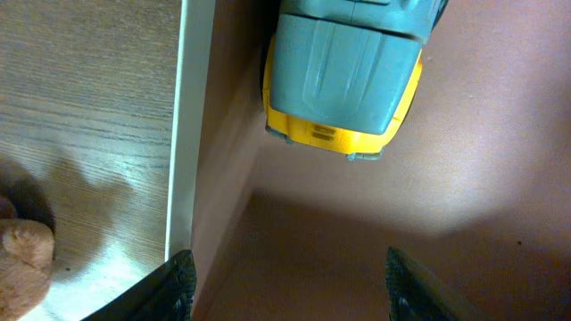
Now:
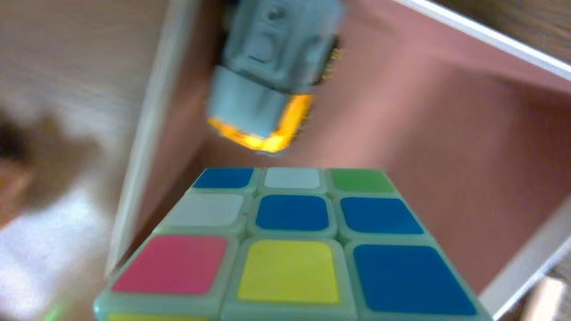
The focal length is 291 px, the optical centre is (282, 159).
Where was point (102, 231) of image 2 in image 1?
hidden
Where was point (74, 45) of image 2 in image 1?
[74, 63]
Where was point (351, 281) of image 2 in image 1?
moved
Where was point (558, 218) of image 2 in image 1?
out of view
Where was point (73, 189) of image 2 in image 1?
[109, 242]
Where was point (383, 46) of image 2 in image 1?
out of view
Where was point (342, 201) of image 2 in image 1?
moved
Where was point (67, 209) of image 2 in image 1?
[107, 267]
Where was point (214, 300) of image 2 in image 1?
moved
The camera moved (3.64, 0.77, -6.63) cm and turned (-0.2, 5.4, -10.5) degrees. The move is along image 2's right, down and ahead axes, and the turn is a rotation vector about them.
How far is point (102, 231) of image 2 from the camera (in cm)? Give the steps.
Match in image 1: hidden, so can't triangulate
Depth ≈ 28.3 cm
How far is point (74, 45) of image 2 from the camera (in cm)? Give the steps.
Match in image 1: (74, 63)
Lens distortion: small
With the camera's turn undone = (74, 63) rotated by (0.2, -5.4, 10.5) degrees = (53, 13)
Disparity in y = 13 − 45 = -32 px
Pixels from centre = 13 − 159 = -146 px
Depth = (focal length × move down − pixels from centre × move ahead) / disparity = (291 × 0.77 − (-146) × (-6.63)) / (-32) = (224.07 − 967.98) / (-32) = -743.91 / (-32) = 23.2 cm
